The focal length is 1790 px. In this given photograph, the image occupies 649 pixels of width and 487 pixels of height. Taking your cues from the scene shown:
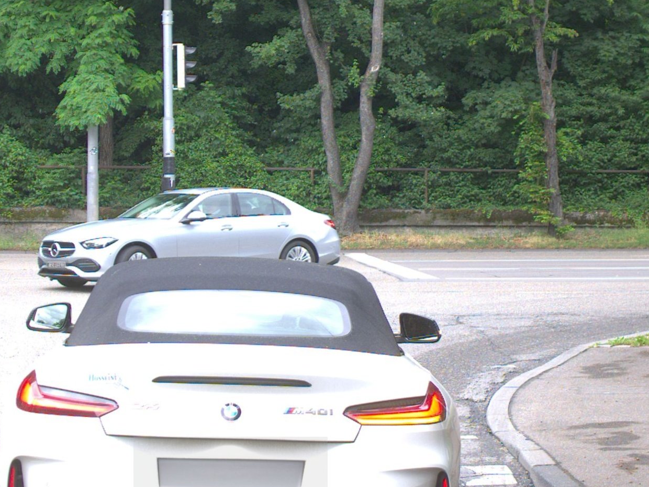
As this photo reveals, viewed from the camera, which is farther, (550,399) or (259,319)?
(550,399)

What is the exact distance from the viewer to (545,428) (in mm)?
12232

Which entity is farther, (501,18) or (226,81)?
(226,81)

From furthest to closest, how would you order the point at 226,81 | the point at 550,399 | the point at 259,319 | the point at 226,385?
the point at 226,81
the point at 550,399
the point at 259,319
the point at 226,385

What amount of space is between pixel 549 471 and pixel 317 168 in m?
29.4

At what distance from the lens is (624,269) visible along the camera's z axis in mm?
30966

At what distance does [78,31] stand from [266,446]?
33347 millimetres

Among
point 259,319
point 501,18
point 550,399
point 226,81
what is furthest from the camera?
point 226,81

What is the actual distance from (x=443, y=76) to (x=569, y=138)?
3.03 meters

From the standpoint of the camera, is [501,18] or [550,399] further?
[501,18]

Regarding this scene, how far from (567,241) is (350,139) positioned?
5138 mm

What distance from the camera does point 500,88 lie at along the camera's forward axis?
40.3 m

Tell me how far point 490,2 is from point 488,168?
477 centimetres

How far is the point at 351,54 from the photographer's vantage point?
3917 cm

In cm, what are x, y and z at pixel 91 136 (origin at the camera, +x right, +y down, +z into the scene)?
(-541, -247, 4158)

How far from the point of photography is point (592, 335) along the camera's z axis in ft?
62.0

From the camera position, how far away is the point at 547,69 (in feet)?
132

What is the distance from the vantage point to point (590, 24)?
43845mm

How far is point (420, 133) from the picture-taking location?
41.1 metres

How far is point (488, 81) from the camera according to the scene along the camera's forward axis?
4131 centimetres

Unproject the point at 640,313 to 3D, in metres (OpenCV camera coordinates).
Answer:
(3.78, 0.84, 21.62)

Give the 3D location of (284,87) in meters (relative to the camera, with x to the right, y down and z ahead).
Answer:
(-0.94, -3.71, 43.06)

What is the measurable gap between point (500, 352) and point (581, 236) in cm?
2172
